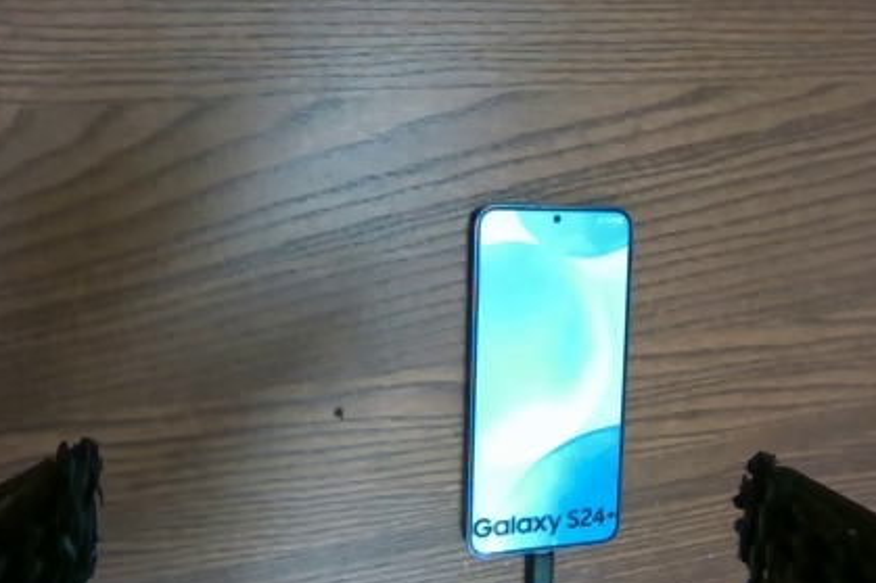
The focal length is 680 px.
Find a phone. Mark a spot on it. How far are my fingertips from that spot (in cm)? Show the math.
Where the fingertips would meet: at (419, 494), depth ~ 9.5 cm
Phone: at (552, 253), depth ~ 30.2 cm
Ahead = object depth - fingertip depth = 30.2 - 9.5 = 20.7 cm
Right of the fingertips ~ 5.7 cm
Down from the fingertips ~ -3.4 cm
Distance = sqrt(ahead**2 + right**2 + down**2) = sqrt(20.7**2 + 5.7**2 + (-3.4)**2) = 21.7 cm
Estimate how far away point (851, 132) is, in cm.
34.8
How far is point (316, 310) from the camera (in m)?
0.286
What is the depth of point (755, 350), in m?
0.343
